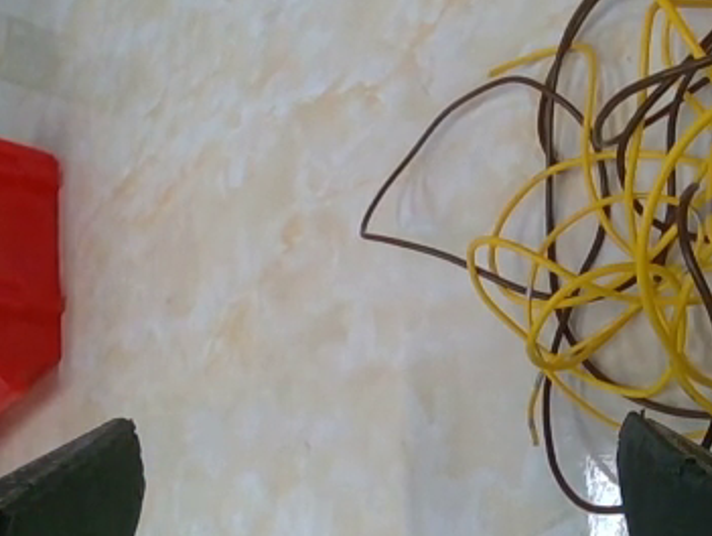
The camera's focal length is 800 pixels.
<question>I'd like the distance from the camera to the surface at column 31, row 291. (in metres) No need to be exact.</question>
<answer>0.47</answer>
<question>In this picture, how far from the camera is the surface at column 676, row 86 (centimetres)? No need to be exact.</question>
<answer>19</answer>
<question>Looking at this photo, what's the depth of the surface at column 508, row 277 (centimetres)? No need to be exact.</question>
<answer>23</answer>
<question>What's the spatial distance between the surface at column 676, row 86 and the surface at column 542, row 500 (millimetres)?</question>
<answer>110</answer>
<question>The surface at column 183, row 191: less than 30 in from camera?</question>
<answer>Yes</answer>
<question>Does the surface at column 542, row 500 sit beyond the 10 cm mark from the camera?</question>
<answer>Yes</answer>
